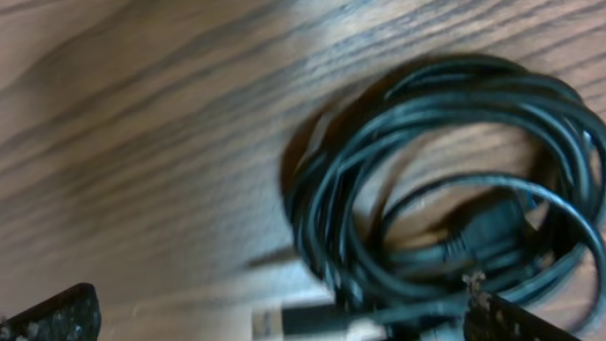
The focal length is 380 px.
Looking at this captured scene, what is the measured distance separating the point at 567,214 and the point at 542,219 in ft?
0.057

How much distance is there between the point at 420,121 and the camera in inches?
4.94

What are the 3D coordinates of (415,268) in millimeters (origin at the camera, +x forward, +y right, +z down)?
(158, 47, 41)

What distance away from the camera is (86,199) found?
0.462 feet

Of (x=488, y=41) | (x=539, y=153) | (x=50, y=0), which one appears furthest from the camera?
(x=539, y=153)

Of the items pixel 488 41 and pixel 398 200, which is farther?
pixel 398 200

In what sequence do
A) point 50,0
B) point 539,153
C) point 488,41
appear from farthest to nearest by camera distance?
point 539,153
point 488,41
point 50,0

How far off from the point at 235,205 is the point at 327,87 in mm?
58

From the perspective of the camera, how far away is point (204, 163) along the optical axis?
5.52 inches

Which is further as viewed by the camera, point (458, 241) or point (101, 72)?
point (458, 241)

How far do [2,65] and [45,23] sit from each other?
0.021m

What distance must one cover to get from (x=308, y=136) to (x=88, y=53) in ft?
0.261

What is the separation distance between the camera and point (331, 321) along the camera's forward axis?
5.85 inches

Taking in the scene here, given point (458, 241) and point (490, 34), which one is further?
point (458, 241)

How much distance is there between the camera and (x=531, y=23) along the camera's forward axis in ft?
0.433

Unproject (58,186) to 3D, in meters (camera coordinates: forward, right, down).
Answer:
(0.138, -0.093, 0.006)

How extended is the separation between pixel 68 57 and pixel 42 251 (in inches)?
3.23

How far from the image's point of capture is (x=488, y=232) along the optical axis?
0.506 ft

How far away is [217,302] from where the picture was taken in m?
0.169

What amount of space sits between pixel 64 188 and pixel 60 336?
7.8 cm

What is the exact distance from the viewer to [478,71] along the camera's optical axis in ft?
0.430

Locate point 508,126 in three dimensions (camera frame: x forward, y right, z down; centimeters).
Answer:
(14.8, 7.9, -1.7)

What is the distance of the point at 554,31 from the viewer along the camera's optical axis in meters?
0.134
